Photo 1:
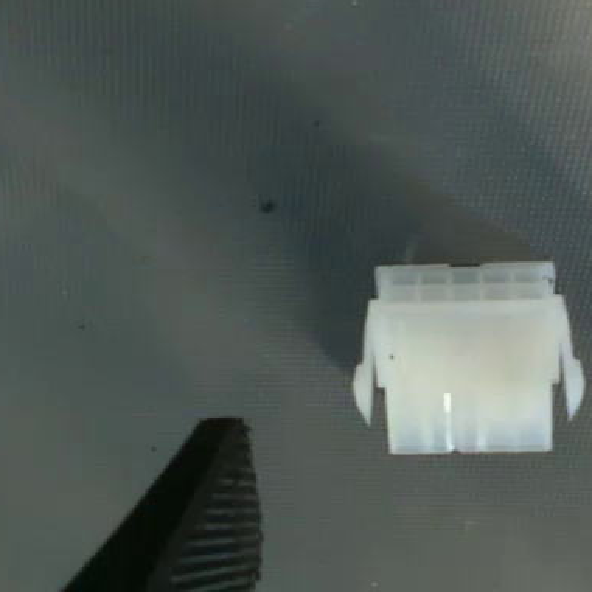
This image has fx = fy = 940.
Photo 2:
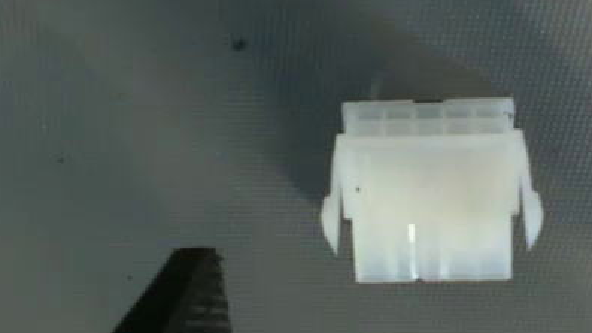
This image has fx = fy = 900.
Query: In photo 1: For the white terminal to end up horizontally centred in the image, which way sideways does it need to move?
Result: left
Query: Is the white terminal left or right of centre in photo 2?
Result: right
